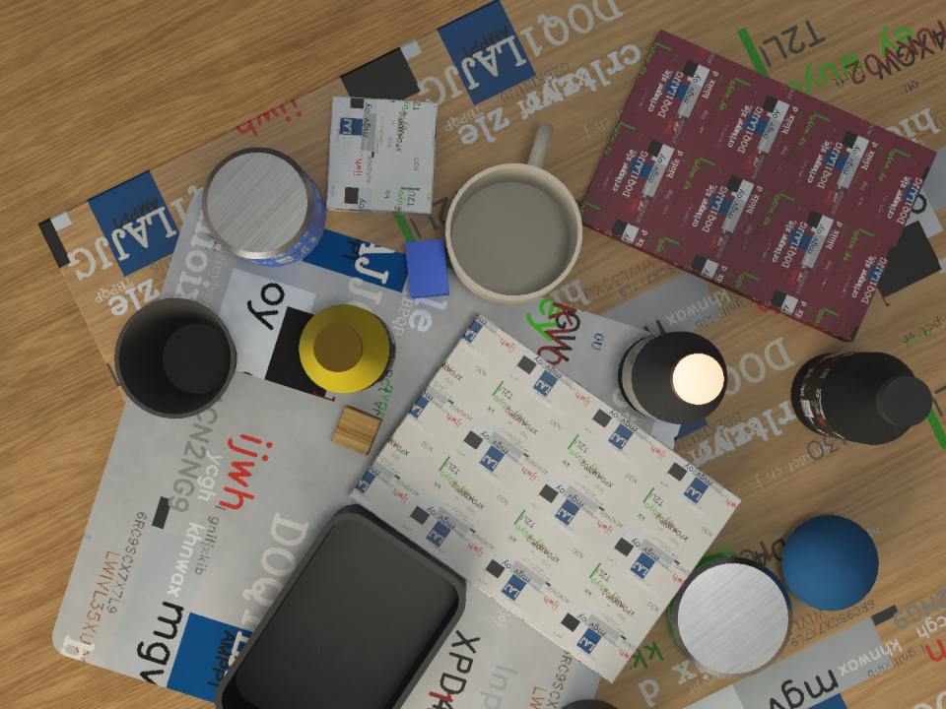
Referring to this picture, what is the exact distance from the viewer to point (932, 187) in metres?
1.345

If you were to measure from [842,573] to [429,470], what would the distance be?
290 millimetres

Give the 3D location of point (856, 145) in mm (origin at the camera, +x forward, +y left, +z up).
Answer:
(1316, -269, 147)

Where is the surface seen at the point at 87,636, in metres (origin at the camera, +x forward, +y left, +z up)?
(1.343, 0.276, -0.202)

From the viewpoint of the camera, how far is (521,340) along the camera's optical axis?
1344 millimetres

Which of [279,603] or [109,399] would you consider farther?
[109,399]

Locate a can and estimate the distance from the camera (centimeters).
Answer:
(263, 207), 123.4 centimeters

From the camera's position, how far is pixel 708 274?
1316 mm

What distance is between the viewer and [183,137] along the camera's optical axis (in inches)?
78.75

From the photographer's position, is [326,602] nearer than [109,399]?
Yes

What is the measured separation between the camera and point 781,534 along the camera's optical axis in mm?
1344

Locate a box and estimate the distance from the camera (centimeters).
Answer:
(545, 497), 128.7 centimeters

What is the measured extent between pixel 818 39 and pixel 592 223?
0.213 metres

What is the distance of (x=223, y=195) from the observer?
1.234 metres

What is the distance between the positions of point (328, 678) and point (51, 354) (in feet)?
2.558

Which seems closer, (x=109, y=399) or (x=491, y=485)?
(x=491, y=485)

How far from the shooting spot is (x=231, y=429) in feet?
4.409

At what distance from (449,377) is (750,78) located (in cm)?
29.8

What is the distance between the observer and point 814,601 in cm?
129.3
